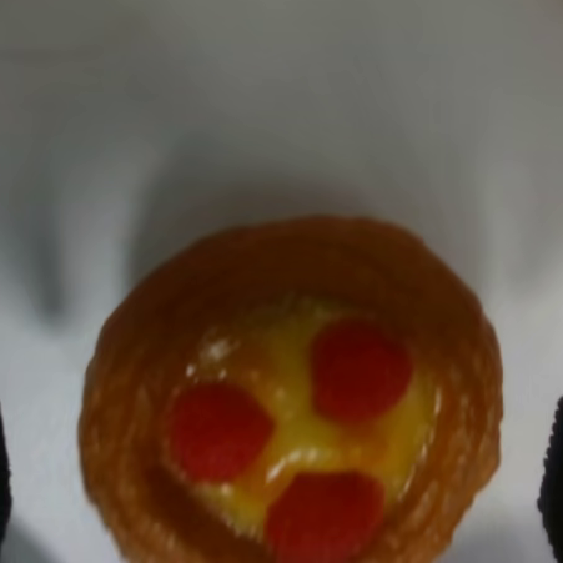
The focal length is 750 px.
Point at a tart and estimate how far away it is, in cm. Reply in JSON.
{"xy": [291, 395], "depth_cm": 11.7}
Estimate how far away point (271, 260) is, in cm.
11.3
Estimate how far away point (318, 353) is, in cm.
11.6
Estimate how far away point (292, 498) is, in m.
0.121
